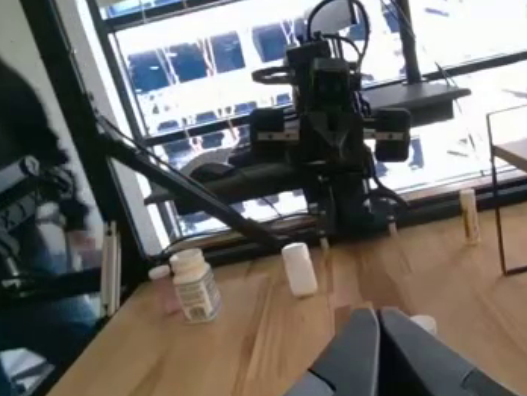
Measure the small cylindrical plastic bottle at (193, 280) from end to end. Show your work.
Real size ≈ 9.0 cm
Opposite edges: (184, 250), (206, 321)
Size in pixels = √((206 - 184)² + (321 - 250)²) = 74 px
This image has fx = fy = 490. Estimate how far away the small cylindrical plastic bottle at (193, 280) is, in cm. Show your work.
Depth = focal length · real size / size in pixels = 490 · 9.0 / 74 = 59.6 cm
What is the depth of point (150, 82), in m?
3.189
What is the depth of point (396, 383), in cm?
8.3
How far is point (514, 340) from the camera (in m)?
0.430
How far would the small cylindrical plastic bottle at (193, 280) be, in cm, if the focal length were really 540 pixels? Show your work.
Depth = focal length · real size / size in pixels = 540 · 9.0 / 74 = 65.7 cm
